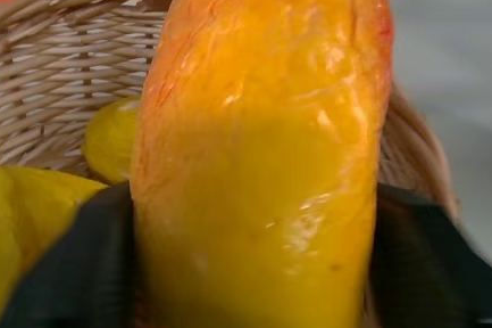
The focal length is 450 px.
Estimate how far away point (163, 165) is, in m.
0.074
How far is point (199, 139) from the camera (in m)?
0.070
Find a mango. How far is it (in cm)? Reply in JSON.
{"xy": [269, 82], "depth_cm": 6.7}
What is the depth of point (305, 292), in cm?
6.6
